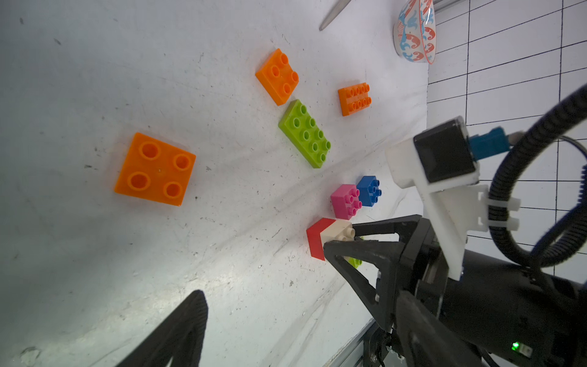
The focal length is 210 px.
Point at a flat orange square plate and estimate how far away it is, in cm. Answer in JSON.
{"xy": [155, 170], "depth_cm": 11.3}
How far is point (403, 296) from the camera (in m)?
0.090
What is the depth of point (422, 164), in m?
0.133
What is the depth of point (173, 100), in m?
0.127
